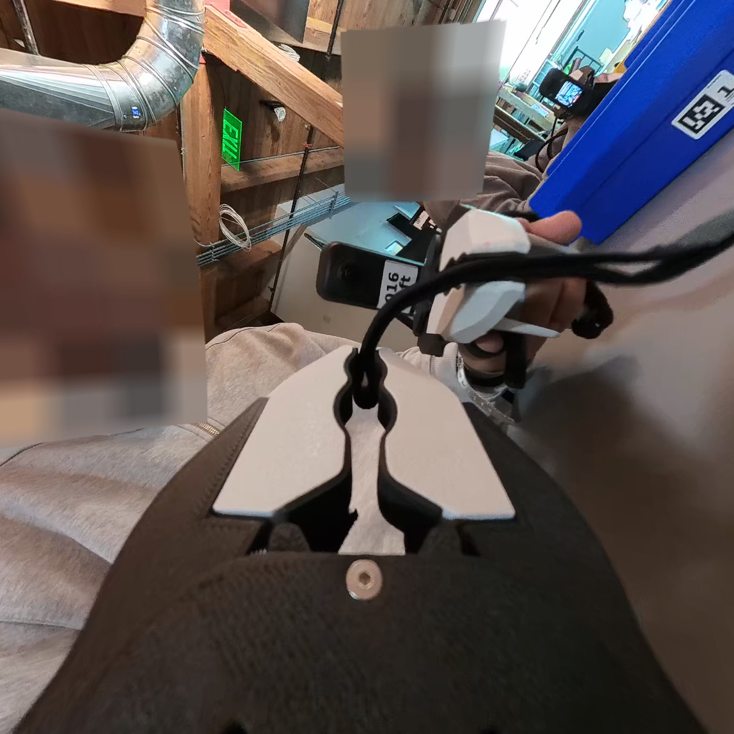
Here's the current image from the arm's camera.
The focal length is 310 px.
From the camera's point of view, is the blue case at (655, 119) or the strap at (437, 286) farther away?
The blue case
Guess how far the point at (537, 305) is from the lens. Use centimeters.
18.4 cm
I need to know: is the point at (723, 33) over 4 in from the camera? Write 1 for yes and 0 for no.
1
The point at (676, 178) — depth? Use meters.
0.315 m
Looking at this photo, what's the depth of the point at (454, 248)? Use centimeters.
16.3 cm
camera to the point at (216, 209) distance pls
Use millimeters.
2781 mm
